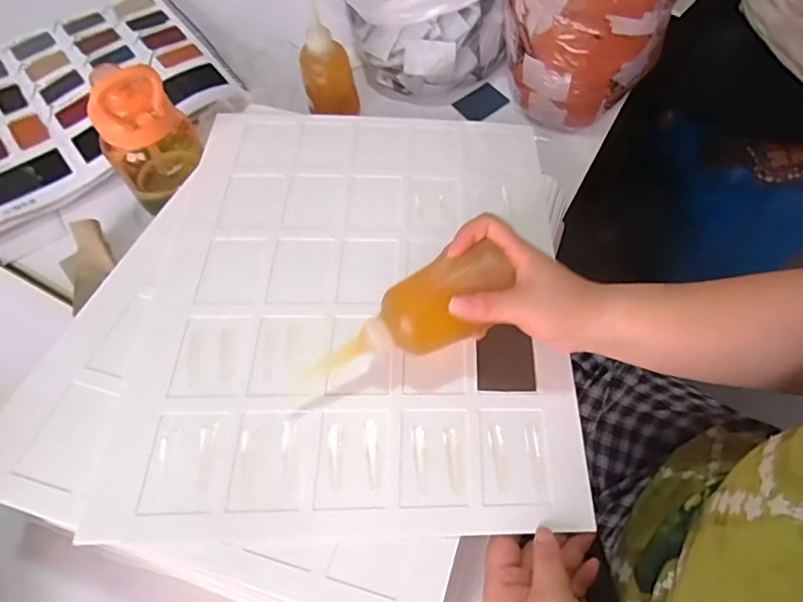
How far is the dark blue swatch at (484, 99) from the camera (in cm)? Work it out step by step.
Edge pixels: (462, 117), (501, 91)
True size ~ 6.3 cm
Size in the image = sqrt((501 - 462)**2 + (117 - 91)**2) = 47 px
Focal length ~ 560 px
Depth = focal length * true size / size in the image = 560 * 6.3 / 47 = 75.1 cm
